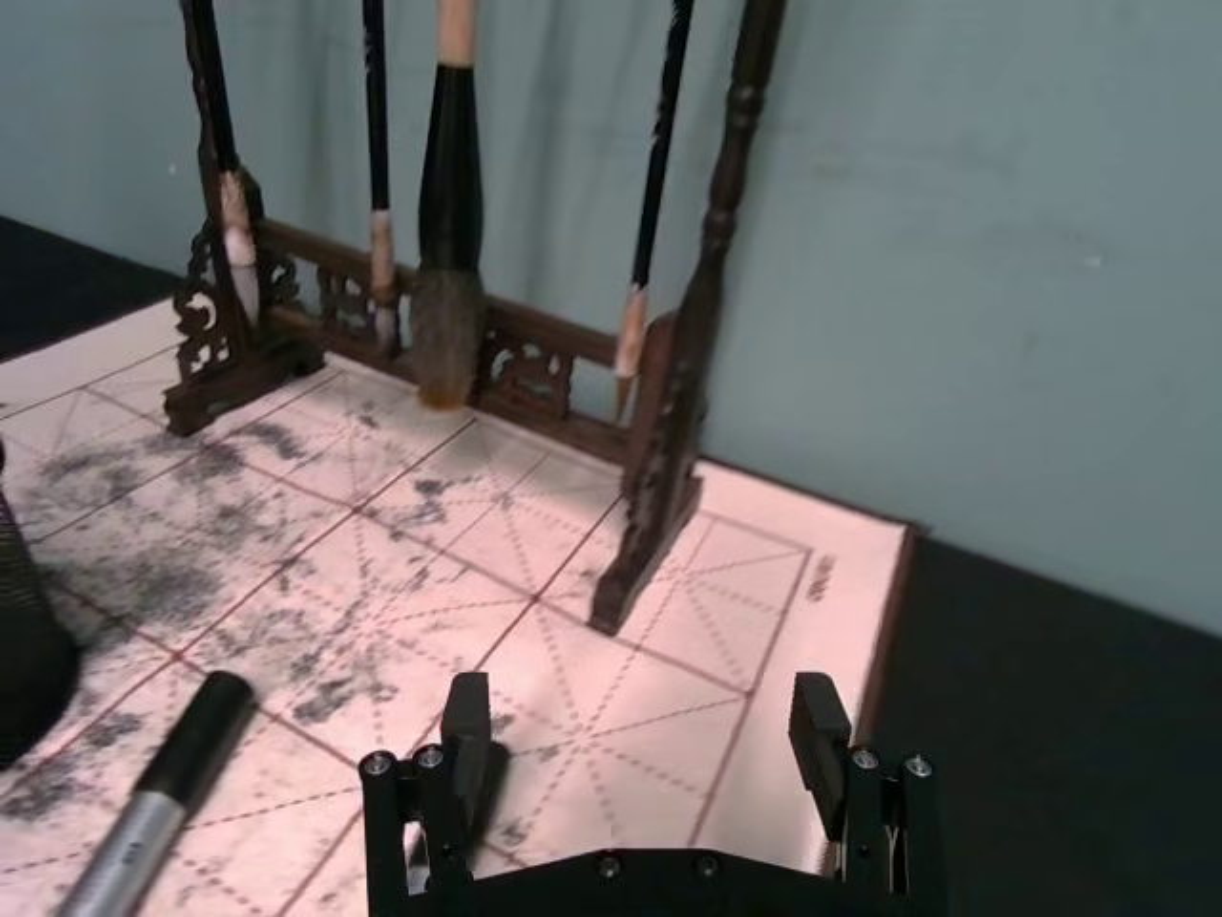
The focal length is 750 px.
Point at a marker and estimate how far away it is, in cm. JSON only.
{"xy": [163, 791], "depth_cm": 23.0}
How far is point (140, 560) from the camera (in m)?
0.323
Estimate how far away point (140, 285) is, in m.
0.529
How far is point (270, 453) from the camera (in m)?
0.393
